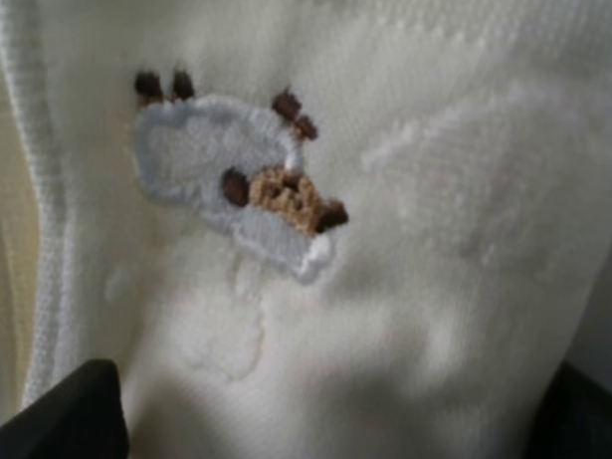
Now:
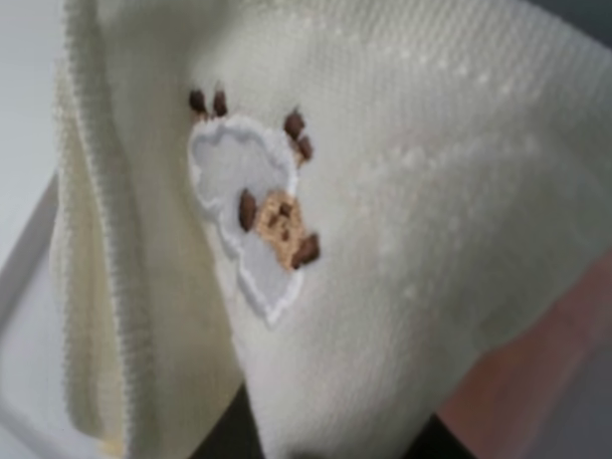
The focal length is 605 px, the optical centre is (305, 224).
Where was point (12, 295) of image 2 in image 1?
out of view
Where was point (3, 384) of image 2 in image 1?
out of view
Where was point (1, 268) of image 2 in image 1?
out of view
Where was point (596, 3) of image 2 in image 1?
out of view
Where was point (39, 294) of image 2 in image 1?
out of view
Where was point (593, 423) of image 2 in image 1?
out of view
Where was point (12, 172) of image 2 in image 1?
out of view
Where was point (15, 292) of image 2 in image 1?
out of view
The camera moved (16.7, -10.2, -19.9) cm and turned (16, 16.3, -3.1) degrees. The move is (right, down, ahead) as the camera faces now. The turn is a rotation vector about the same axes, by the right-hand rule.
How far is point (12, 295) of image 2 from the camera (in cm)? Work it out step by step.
Same point in image 1: out of view, so can't triangulate
Depth by eye ≈ 35.0 cm
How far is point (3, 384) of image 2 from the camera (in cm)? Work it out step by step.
Same point in image 1: out of view, so can't triangulate
Depth by eye ≈ 34.3 cm
